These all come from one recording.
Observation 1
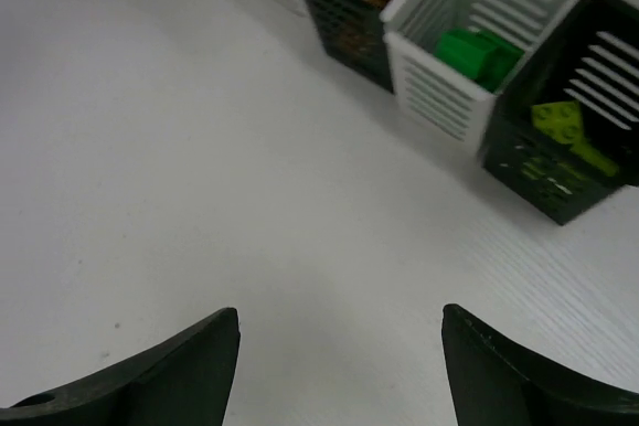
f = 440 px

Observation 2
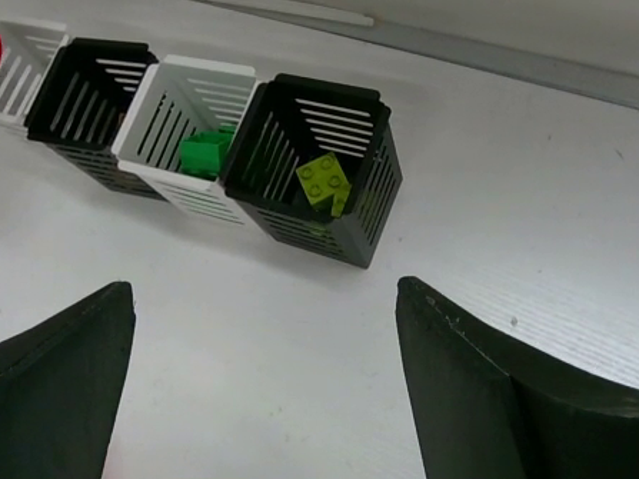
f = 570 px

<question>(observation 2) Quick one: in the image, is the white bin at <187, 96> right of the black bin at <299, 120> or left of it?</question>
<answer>left</answer>
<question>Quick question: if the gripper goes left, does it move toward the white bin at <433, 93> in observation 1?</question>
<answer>no</answer>
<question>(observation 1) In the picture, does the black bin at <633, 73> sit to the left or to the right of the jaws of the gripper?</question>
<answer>right</answer>
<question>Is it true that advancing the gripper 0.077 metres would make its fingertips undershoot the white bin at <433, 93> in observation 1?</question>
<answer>yes</answer>
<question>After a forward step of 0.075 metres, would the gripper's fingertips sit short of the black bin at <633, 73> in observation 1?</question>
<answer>yes</answer>
